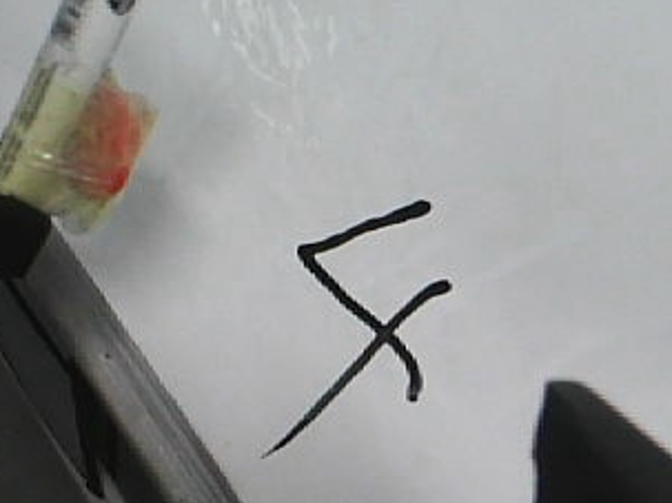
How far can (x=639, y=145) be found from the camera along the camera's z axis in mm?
283

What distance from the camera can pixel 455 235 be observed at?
0.302 metres

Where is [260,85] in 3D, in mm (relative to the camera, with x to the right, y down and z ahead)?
(-23, -52, 333)

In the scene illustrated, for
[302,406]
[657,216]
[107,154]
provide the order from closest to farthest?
[107,154] < [657,216] < [302,406]

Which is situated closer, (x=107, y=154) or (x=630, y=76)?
(x=107, y=154)

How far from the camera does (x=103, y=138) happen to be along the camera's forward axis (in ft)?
0.831

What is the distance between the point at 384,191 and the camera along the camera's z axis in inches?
12.29

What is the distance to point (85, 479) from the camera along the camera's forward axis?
2.345 feet

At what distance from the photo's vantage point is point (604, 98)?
28.7cm

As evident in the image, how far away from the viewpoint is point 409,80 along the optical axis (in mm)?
312

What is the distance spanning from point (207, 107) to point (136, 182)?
35mm

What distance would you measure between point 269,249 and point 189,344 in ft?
0.131

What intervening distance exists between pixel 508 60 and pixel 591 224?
0.051m

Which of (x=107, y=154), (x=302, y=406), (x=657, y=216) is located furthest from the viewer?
(x=302, y=406)

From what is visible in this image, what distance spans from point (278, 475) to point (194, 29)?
0.466ft

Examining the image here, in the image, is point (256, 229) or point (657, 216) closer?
point (657, 216)

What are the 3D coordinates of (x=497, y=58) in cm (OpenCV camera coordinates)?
(4.5, -5.4, 30.1)

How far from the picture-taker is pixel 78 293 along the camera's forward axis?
35.5cm

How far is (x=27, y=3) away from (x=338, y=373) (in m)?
0.180

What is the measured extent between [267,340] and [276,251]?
1.04 inches

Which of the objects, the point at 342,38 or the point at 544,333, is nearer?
the point at 544,333

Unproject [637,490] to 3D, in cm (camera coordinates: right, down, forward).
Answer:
(2.4, 1.9, 9.1)

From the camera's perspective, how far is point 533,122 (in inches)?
11.62
